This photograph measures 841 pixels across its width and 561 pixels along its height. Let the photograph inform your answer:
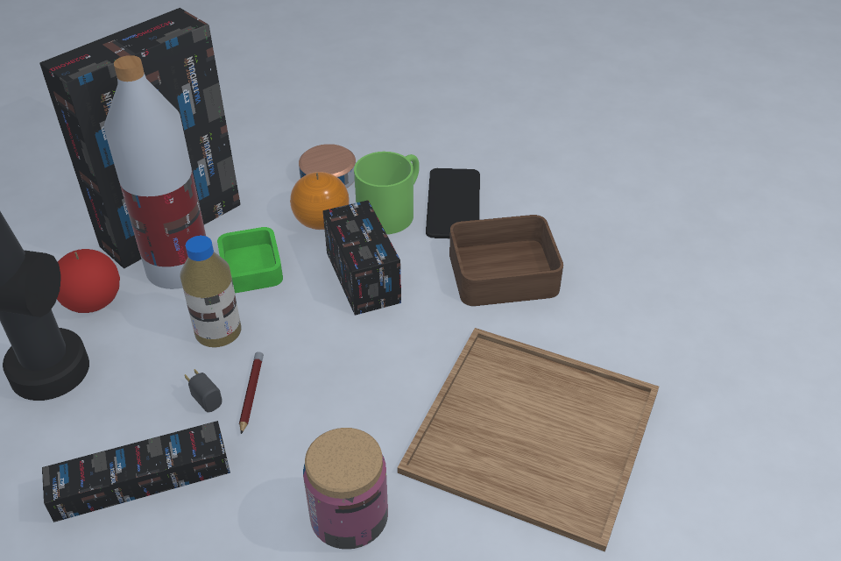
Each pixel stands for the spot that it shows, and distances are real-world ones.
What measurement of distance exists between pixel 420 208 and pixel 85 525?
0.628m

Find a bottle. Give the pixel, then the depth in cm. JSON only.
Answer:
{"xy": [153, 173], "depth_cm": 106.4}

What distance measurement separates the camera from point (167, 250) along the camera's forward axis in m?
1.145

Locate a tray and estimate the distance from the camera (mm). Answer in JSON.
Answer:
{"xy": [533, 436], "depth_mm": 1014}

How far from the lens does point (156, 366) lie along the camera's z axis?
3.588 ft

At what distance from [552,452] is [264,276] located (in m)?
0.441

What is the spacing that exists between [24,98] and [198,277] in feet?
2.320

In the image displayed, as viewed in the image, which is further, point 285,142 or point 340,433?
point 285,142

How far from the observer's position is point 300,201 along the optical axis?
123.2 centimetres

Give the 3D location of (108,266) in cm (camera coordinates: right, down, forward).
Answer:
(-39.2, -1.7, 113.2)

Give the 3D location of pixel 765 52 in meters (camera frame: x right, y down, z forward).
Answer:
(0.628, -0.416, 1.641)

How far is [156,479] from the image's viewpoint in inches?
37.28

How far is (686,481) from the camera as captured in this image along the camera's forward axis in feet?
3.198

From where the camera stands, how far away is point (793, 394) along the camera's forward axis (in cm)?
106.3

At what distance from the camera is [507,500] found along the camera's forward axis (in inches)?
37.58

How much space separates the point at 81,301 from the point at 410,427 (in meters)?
0.441

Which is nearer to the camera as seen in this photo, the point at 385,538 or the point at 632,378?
the point at 385,538

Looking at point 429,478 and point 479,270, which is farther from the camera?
point 479,270

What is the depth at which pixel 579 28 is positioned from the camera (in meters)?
1.706
